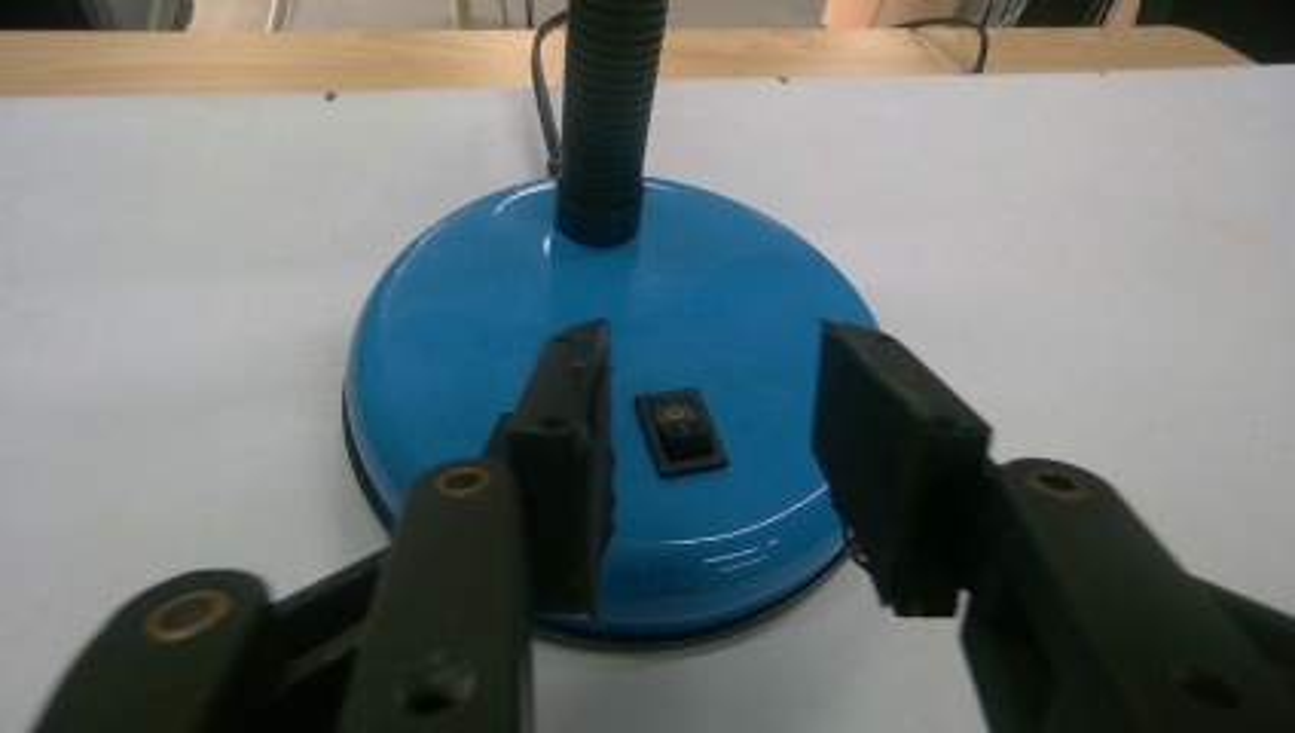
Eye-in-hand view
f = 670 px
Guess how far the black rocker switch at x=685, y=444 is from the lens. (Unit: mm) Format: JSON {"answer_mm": 141}
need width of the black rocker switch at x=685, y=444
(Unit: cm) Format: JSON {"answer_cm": 1.4}
